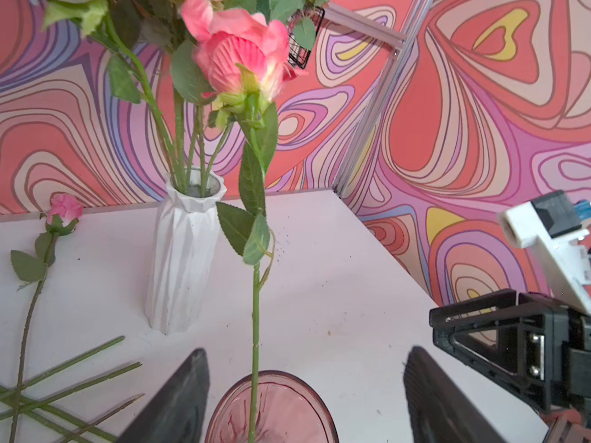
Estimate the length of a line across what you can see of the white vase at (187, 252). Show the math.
Actual size ≈ 7.3 cm
Edges: (154, 248), (212, 256)
Apparent size = √((212 - 154)² + (256 - 248)²) = 59 px
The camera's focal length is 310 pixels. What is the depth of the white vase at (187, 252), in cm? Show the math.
Distance from the camera = focal length · actual size / apparent size = 310 · 7.3 / 59 = 38.4 cm
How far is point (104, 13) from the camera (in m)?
0.19
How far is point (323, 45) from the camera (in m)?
0.72
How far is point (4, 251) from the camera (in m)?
0.47
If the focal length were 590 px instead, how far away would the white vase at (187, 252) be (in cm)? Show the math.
Distance from the camera = focal length · actual size / apparent size = 590 · 7.3 / 59 = 73.0 cm
